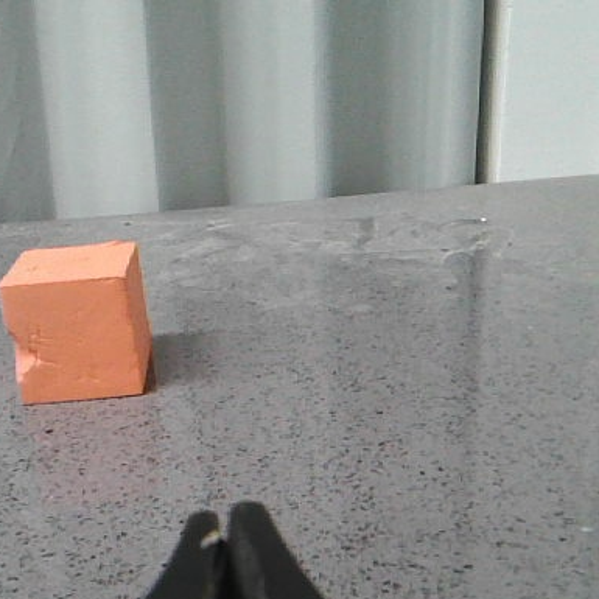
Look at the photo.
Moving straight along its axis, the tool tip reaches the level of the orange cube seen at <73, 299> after 0.240m.
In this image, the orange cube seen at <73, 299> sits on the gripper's left.
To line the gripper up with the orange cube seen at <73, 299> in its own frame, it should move 0.073m to the left and 0.029m down.
